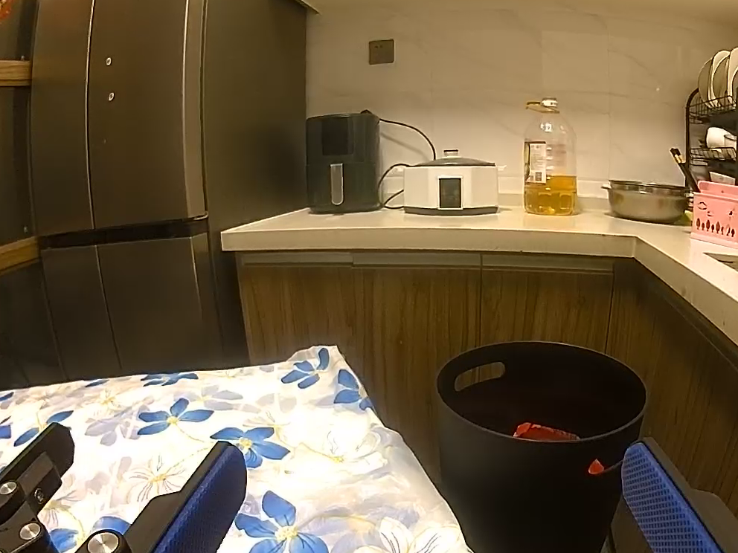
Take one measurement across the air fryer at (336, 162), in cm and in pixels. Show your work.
Physical size ≈ 22.7 cm
Endpoints: (305, 163), (381, 162)
Size in pixels = sqrt((381 - 305)^2 + (163 - 162)^2) = 76 px
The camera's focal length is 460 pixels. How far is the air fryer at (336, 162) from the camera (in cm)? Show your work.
Depth = focal length * physical size / size in pixels = 460 * 22.7 / 76 = 137.4 cm
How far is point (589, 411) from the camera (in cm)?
53.6
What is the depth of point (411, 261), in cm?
101.6
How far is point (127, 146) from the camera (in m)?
0.881
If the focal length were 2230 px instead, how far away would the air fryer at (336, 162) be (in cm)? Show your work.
Depth = focal length * physical size / size in pixels = 2230 * 22.7 / 76 = 666.1 cm
